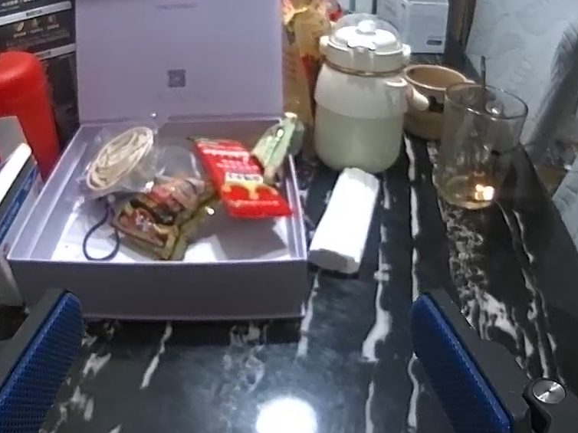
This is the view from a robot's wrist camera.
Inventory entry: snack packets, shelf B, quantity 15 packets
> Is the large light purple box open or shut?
It is open.
> How wide does the hand have to open to take the white roll at pixel (342, 221)? Answer in centimetres.
I'd estimate 4.4 centimetres.
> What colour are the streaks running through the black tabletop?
The streaks in the black tabletop are white.
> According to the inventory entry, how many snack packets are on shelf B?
The entry lists 15 packets on shelf B.
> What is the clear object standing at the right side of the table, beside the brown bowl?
It is a clear glass cup.
